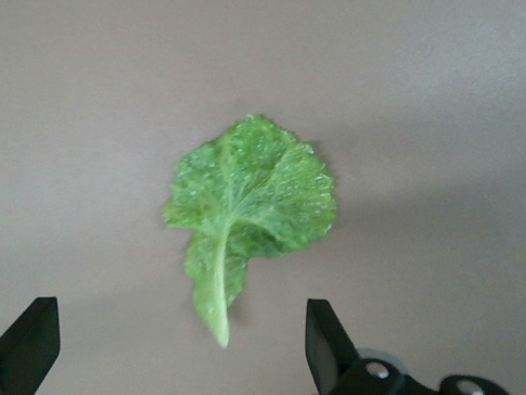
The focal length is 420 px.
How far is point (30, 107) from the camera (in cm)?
36.2
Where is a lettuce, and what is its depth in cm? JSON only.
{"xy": [251, 201], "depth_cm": 32.2}
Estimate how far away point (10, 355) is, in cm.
11.5
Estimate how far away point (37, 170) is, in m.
0.362
